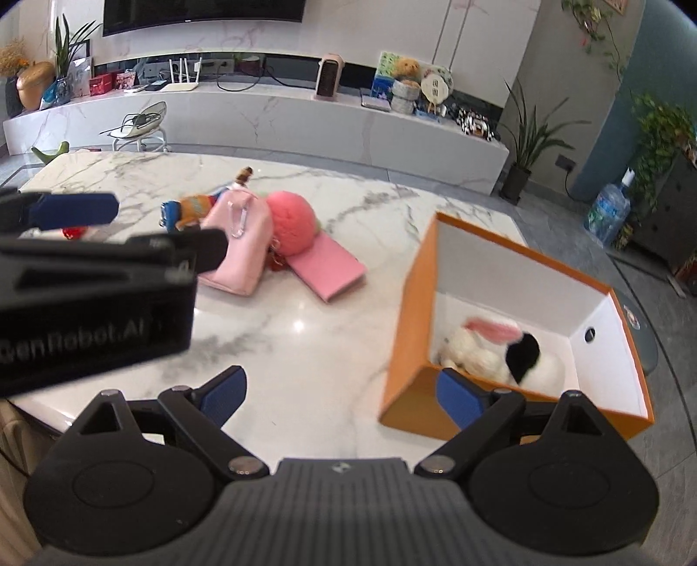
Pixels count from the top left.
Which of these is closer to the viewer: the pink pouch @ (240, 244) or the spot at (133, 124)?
pink pouch @ (240, 244)
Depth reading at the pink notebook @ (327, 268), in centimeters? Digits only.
41.2
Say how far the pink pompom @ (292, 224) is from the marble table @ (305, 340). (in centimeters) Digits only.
13.9
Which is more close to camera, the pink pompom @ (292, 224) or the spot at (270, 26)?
pink pompom @ (292, 224)
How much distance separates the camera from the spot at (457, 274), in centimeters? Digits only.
41.7
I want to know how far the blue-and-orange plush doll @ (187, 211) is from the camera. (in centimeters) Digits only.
39.5
